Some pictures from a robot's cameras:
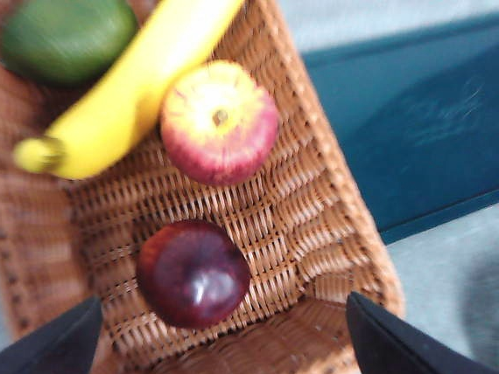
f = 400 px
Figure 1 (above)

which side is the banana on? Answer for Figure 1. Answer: left
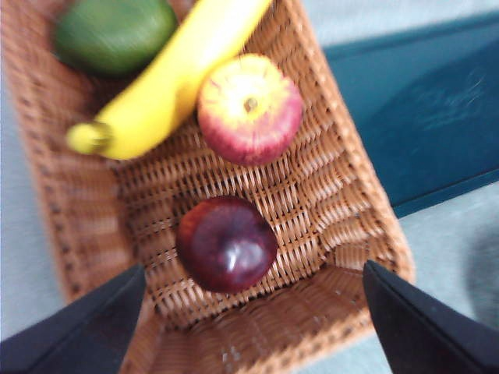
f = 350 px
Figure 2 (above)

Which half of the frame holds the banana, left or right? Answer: left
